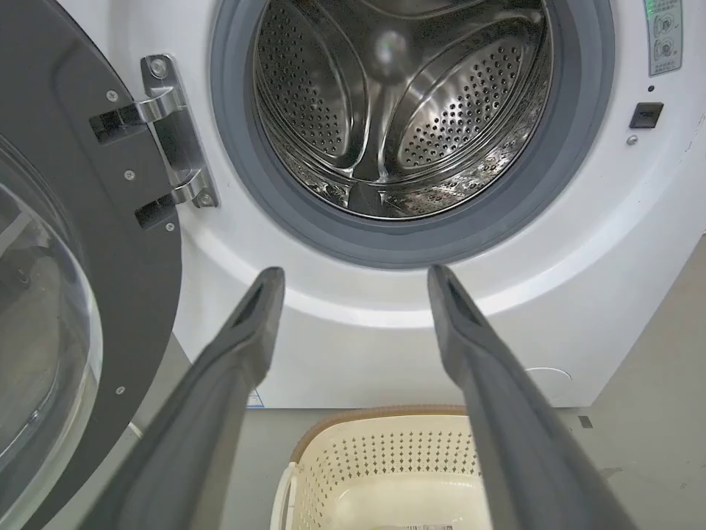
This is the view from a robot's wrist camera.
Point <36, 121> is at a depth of 22.2cm.
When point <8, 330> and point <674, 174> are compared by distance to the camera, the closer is point <8, 330>.
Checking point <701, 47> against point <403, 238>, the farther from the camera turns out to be point <403, 238>.
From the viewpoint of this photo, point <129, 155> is 27.6cm away.
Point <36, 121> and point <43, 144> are 1.5cm apart.
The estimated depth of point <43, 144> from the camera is 22.9cm.
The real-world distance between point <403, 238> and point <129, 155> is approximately 28.8cm.
